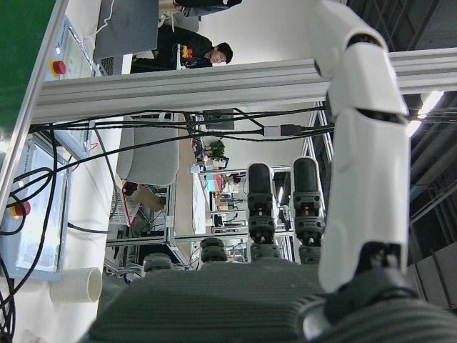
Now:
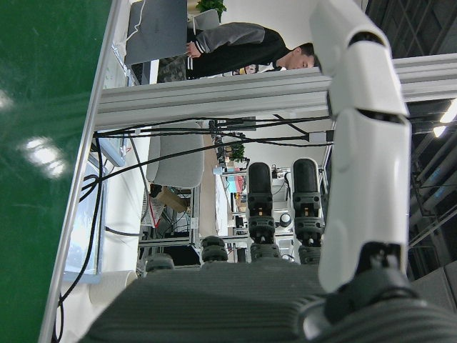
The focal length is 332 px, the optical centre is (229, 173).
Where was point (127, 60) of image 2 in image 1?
[96, 54]
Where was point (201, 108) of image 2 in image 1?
[156, 102]
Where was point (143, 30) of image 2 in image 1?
[114, 24]
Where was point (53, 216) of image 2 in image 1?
out of view
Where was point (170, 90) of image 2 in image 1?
[125, 82]
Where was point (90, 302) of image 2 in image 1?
[51, 300]
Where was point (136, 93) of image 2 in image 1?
[89, 85]
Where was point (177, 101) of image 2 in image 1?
[132, 94]
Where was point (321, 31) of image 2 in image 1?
on the gripper
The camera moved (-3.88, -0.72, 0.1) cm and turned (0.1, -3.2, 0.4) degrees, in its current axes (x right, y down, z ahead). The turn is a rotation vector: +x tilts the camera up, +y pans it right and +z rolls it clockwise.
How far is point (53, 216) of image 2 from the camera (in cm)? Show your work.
Same point in image 1: out of view, so can't triangulate
Depth ≈ 24.7 cm
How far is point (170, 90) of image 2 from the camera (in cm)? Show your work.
Same point in image 1: (125, 82)
Lens distortion: small
Without the rotation = (125, 82) rotated by (-0.1, 3.2, -0.4) degrees = (144, 85)
Parallax in x = 144 − 170 = -26 px
Pixels from centre = 144 − 229 = -85 px
Depth = (focal length × move right − pixels from centre × move ahead) ÷ parallax = (332 × (-3.88) − (-85) × 0.1) ÷ (-26) = (-1288.16 − (-8.5)) ÷ (-26) = -1279.66 ÷ (-26) = 49.2 cm
